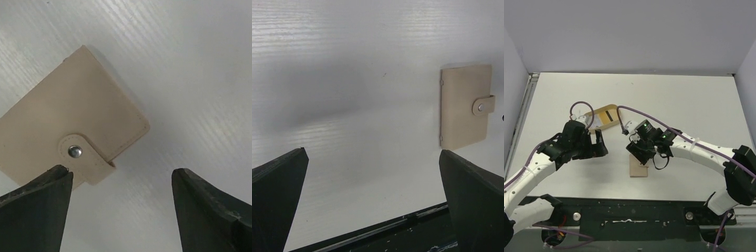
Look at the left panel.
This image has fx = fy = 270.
Let's figure out how wide the card holder near <62, 121> is. (in centimeters) Round it.
Answer:
11 cm.
